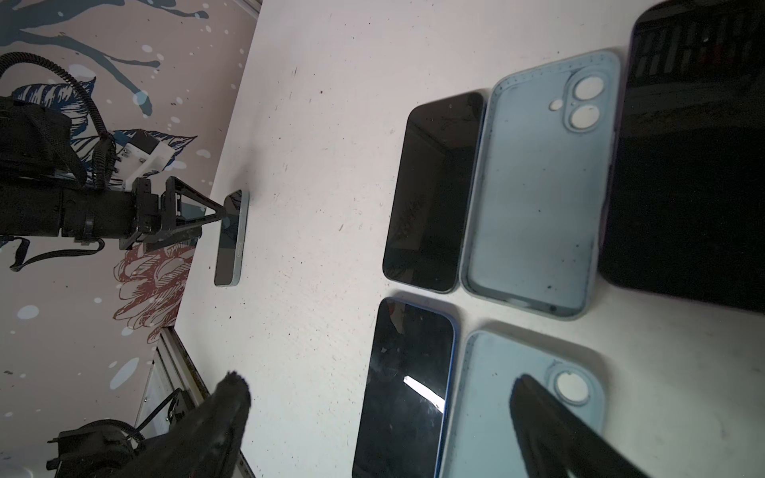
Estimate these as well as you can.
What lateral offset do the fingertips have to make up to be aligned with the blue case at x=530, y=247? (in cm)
That's 10 centimetres right.

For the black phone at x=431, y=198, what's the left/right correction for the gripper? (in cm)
It comes to 4 centimetres right.

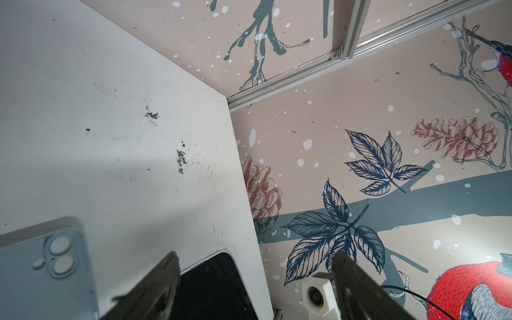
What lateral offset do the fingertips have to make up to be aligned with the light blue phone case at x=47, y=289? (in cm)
That's 18 centimetres left.

